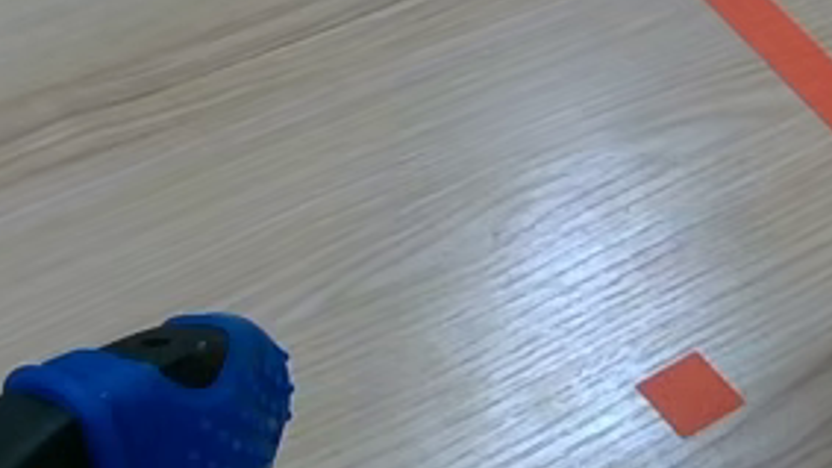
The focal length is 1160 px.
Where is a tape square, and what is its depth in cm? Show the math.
Position in the image: (686, 392)
Opposite edges: (663, 368), (715, 420)
Size in the image = sqrt((715 - 663)^2 + (420 - 368)^2) = 74 px
True size ≈ 1.8 cm
Depth = focal length * true size / size in the image = 1160 * 1.8 / 74 = 28.2 cm
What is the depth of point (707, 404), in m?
0.282
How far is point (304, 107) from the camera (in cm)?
33.1
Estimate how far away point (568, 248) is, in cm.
30.6
